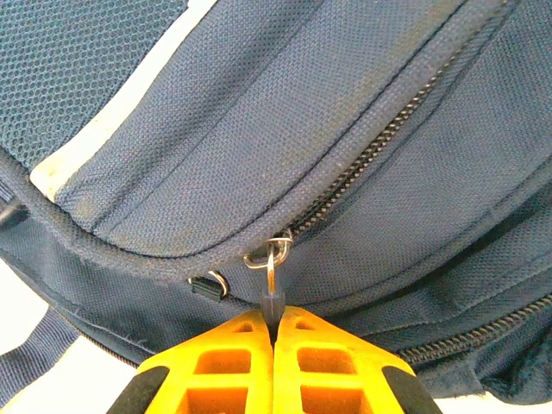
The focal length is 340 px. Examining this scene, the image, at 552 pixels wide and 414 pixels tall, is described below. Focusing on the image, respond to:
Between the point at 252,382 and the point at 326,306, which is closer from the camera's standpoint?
the point at 252,382

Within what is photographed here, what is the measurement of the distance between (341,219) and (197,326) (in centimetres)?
6.1

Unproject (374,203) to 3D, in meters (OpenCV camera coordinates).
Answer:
(0.029, -0.001, 0.096)

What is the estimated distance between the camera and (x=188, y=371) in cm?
6.3

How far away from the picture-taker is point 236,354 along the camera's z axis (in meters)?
0.072

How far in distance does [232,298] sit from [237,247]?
0.124 feet

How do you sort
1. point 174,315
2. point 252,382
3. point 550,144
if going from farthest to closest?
point 174,315
point 550,144
point 252,382

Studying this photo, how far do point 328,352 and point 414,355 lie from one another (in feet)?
0.137

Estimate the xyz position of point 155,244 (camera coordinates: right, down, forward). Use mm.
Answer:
(-27, 9, 78)

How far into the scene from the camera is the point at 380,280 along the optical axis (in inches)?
4.02

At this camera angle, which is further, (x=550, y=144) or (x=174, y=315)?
(x=174, y=315)

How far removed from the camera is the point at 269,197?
0.076 metres

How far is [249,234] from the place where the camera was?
0.254 feet

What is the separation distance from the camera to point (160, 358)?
0.219 ft

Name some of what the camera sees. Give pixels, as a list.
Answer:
- closed zipper (379, 147)

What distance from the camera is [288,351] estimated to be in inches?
2.73

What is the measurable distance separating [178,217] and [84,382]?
0.137m

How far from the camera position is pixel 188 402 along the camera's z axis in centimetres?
6.0
